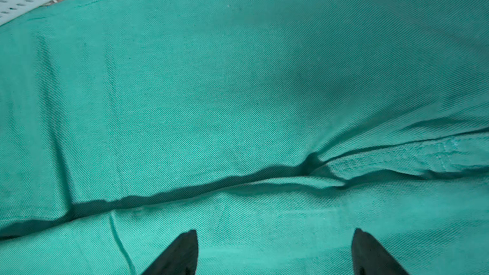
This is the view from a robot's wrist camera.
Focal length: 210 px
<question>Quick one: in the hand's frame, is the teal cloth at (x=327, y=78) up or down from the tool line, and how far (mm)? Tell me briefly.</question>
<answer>Go 32 millimeters up.</answer>
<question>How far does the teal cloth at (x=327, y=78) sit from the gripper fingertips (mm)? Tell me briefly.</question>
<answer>Approximately 130 millimeters.</answer>
